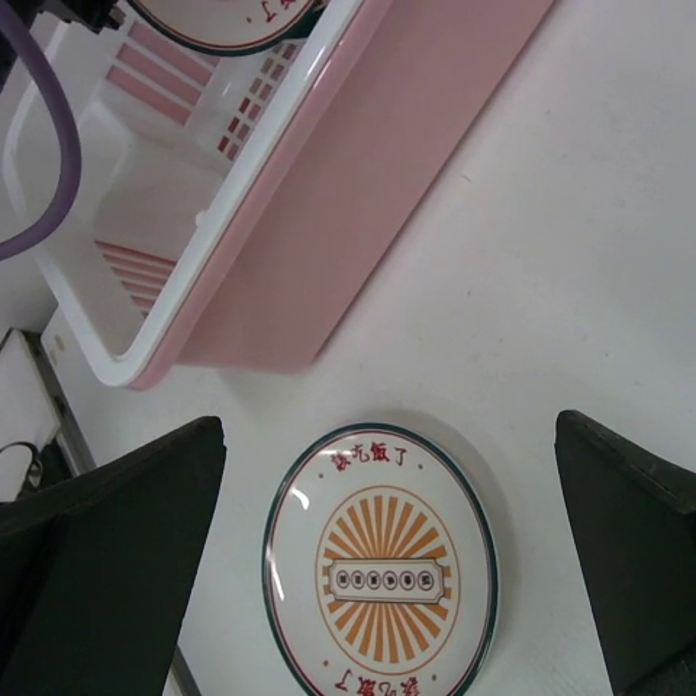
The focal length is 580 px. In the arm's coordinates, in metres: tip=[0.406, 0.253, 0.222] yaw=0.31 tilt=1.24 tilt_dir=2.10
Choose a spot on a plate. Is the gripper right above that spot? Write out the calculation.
Plate: at (379, 572)
Going straight down, the gripper lands at: (589, 477)
Error right in the image: about -0.137 m
Error up in the image: about -0.052 m
Image right, in the arm's axes = (cos(yaw), sin(yaw)) = (cos(0.31), sin(0.31)) = (0.952, 0.305)
Image up, in the arm's axes = (-sin(yaw), cos(yaw)) = (-0.305, 0.952)
Move = error right * image right + error up * image up = -0.137 * (0.952, 0.305) + (-0.052) * (-0.305, 0.952) = (-0.115, -0.091) m
Goal = tip + move = (0.406, 0.253) + (-0.115, -0.091) = (0.291, 0.162) m
Distance to move = sqrt((-0.115)^2 + (-0.091)^2) = 0.147 m
Lined up (within 0.02 m)? 0.147 >= 0.02, so no
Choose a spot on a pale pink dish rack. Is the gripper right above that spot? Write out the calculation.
Pale pink dish rack: at (268, 173)
Going straight down, the gripper lands at: (589, 477)
Error right in the image: about -0.099 m
Error up in the image: about 0.139 m
Image right, in the arm's axes = (cos(yaw), sin(yaw)) = (cos(0.31), sin(0.31)) = (0.952, 0.305)
Image up, in the arm's axes = (-sin(yaw), cos(yaw)) = (-0.305, 0.952)
Move = error right * image right + error up * image up = -0.099 * (0.952, 0.305) + 0.139 * (-0.305, 0.952) = (-0.137, 0.102) m
Goal = tip + move = (0.406, 0.253) + (-0.137, 0.102) = (0.269, 0.355) m
Distance to move = sqrt((-0.137)^2 + 0.102^2) = 0.171 m
Lined up (within 0.02 m)? 0.171 >= 0.02, so no
